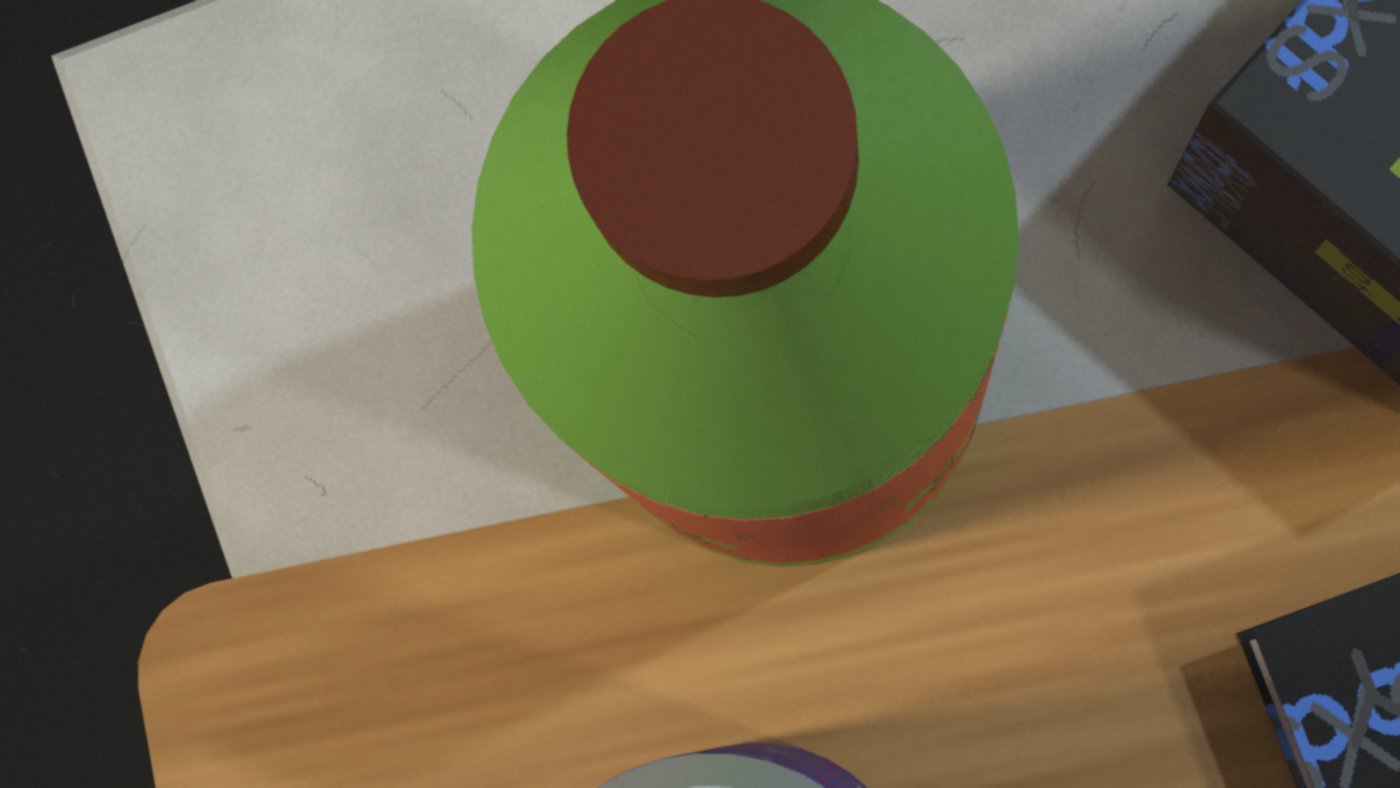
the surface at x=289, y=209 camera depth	0.51 m
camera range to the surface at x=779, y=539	0.42 m
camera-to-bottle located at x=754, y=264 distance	0.30 m
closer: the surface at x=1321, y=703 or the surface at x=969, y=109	the surface at x=969, y=109
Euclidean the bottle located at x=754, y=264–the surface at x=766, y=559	0.19 m
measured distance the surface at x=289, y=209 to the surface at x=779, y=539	0.14 m
